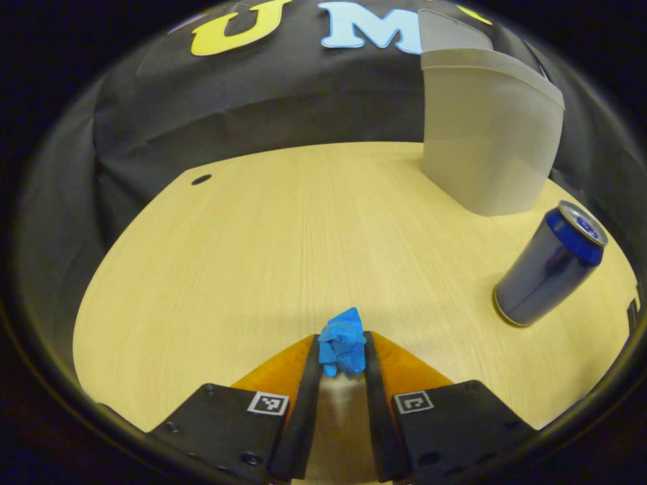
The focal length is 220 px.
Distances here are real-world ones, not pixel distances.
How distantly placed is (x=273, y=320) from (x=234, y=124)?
619mm

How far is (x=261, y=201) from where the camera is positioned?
32.6cm

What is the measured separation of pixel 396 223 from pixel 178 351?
0.28 meters

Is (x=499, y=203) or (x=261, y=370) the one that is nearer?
(x=261, y=370)

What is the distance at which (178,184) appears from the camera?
0.49 m

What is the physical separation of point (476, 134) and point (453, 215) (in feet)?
0.45

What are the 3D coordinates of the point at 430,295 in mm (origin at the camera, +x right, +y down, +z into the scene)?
(93, 52, 166)

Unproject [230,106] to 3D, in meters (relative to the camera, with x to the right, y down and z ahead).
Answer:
(-0.273, -0.441, 0.458)

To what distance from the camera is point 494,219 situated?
24.3cm

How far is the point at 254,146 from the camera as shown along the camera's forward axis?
569mm

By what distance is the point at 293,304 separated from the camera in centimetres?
17.6

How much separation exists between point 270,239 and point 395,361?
0.20 metres

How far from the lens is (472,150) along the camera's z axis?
216mm

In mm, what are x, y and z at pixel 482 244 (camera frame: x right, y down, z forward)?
(189, 1, 206)

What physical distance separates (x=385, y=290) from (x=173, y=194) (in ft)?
1.74

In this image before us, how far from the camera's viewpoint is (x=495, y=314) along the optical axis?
13.6 centimetres

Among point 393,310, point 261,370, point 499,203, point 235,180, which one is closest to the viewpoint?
point 261,370

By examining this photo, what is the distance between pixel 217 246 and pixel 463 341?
0.28 meters

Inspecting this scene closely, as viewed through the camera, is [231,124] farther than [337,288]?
Yes

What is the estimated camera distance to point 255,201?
0.33 m

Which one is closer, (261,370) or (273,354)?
(261,370)

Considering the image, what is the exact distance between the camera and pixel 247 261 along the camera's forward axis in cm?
22.2

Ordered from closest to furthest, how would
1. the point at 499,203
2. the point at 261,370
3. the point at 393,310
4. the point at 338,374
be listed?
the point at 261,370 < the point at 338,374 < the point at 393,310 < the point at 499,203
